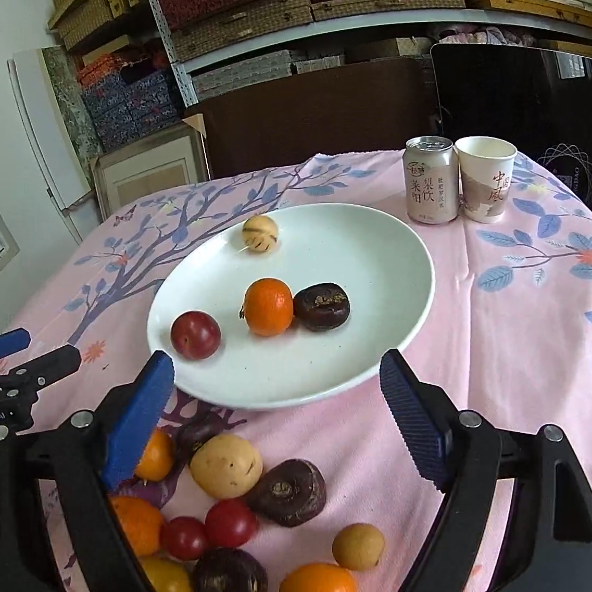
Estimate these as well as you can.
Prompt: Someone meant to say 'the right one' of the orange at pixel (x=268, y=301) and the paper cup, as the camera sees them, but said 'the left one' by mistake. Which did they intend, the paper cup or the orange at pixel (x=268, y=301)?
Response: the paper cup

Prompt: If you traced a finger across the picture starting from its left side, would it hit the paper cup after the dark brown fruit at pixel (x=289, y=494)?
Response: yes

